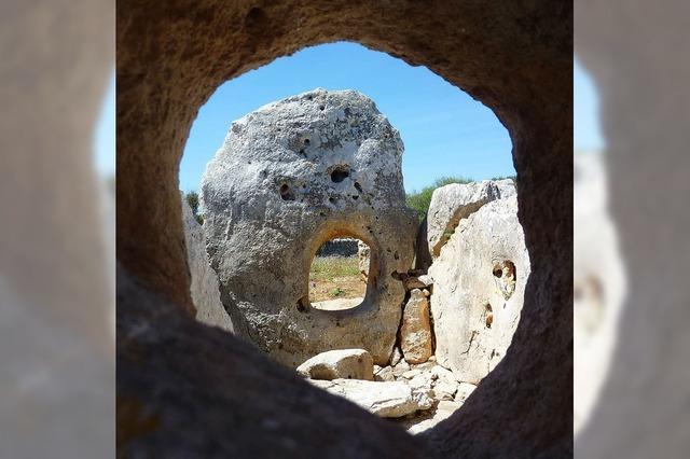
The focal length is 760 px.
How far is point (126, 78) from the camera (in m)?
2.554
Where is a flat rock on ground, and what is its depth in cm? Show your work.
Position in the image: (380, 395)
Edges: (309, 380), (432, 404)
Size in the image = sqrt((432 - 309)^2 + (404 - 380)^2) = 125 px
Real size: about 74.7 cm
Distance from the camera = focal length * real size / size in the image = 760 * 74.7 / 125 = 454.2 cm
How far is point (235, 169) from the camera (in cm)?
607.9
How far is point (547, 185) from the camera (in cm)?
281.5
